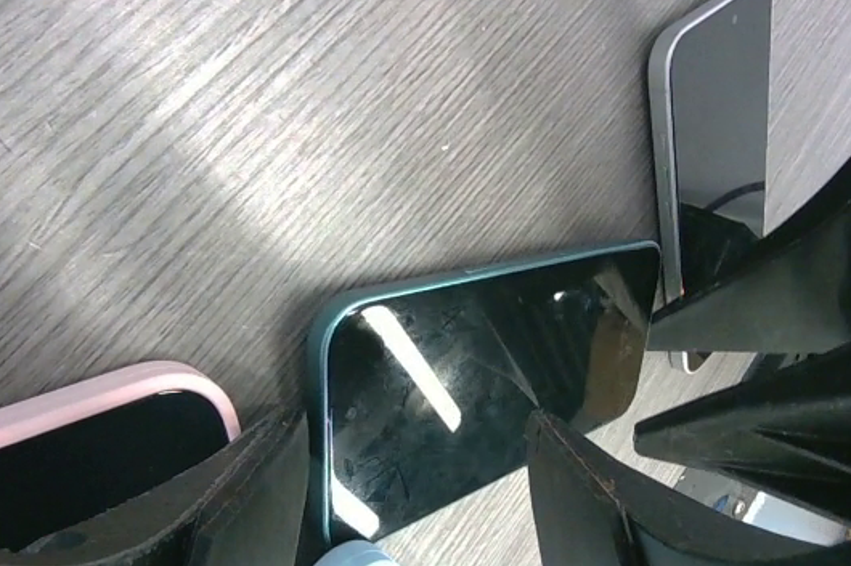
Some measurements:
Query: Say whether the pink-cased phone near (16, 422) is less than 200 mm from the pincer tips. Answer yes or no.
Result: yes
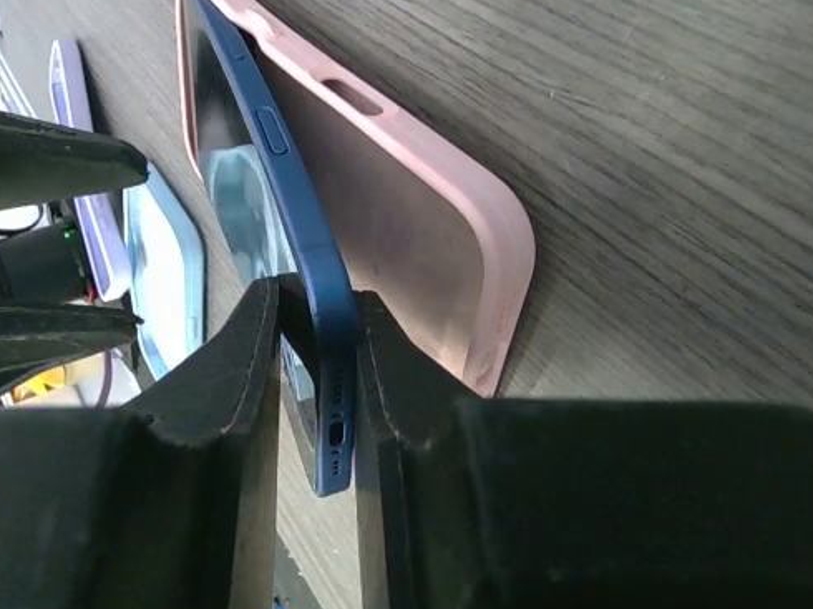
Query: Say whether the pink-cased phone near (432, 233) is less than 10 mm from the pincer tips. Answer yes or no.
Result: no
